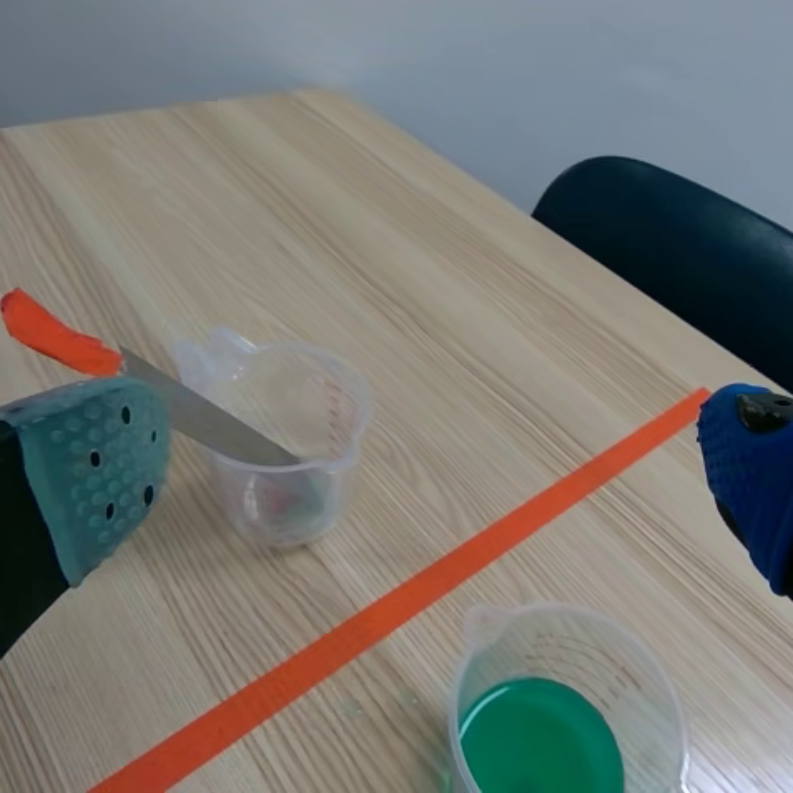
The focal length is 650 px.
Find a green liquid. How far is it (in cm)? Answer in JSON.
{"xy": [534, 735], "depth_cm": 29.3}
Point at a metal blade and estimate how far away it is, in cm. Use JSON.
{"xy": [197, 418], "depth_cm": 32.1}
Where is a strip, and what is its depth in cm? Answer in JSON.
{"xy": [263, 697], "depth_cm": 31.2}
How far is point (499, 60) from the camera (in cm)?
84.1
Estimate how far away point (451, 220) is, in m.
0.661
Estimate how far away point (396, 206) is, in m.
0.661
